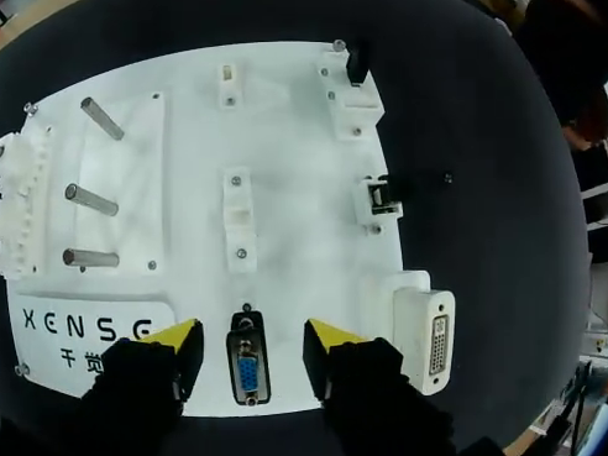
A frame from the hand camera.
Q1. How far is the white board seen at (x=289, y=140) from where the picture was taken, in mm? Just the number.
A1. 151

Q2. What distance is there between the blue-faced multi-pin plug seen at (x=247, y=376) and the white socket block seen at (x=438, y=342), in mm? Just the number.
A2. 76

Q3. How far away from the viewer does the white socket block seen at (x=438, y=342) sit, in mm? Just the number.
A3. 87

Q4. what depth is the surface at (x=160, y=324) at
In mm, please. Just the number.
A4. 123

Q5. Camera distance of the blue-faced multi-pin plug seen at (x=247, y=376), in mm? Just the number.
A5. 88

